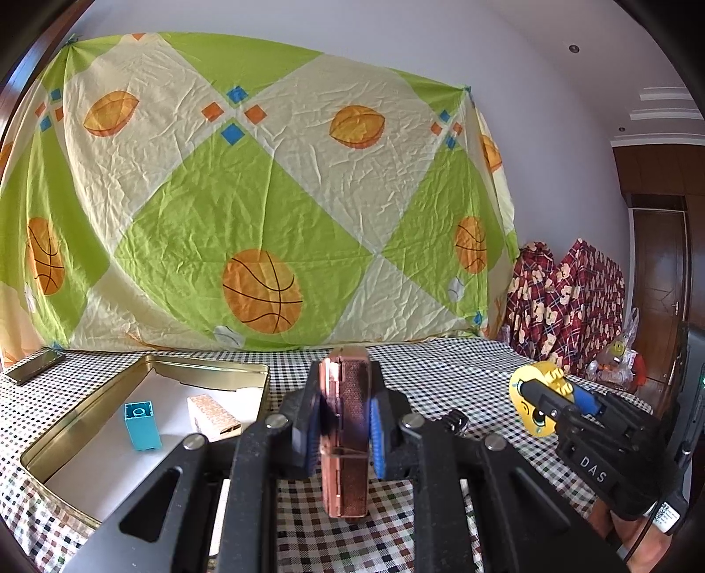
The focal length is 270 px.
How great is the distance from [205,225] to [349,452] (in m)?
0.46

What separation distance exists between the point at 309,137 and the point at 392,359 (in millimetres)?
490

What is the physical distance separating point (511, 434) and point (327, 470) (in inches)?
11.53

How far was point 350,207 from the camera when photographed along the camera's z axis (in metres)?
0.53

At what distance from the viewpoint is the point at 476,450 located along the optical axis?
0.216 ft

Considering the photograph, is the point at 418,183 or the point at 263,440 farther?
the point at 418,183

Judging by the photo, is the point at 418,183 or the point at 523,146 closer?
the point at 418,183

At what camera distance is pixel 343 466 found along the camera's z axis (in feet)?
0.30

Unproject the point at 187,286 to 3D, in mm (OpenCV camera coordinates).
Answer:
(-288, -28, 433)

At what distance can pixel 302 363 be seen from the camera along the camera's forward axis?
0.49 meters

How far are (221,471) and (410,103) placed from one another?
78.8cm

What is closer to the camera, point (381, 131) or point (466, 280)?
point (381, 131)

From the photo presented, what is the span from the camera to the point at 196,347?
0.48 meters

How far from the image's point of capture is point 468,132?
2.102ft

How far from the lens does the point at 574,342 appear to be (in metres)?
0.66

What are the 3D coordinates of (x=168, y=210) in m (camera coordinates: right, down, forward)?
(-0.319, -0.165, 0.392)

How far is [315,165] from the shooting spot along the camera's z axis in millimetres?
491

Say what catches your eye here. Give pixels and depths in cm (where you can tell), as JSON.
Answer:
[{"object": "open gold tin", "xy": [146, 368], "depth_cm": 30.6}, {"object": "small tan box", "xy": [214, 417], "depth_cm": 21.6}, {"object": "flat copper-brown box", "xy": [346, 441], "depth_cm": 9.3}, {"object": "dark phone", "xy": [35, 367]}, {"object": "teal brick", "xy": [142, 426], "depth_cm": 18.1}]
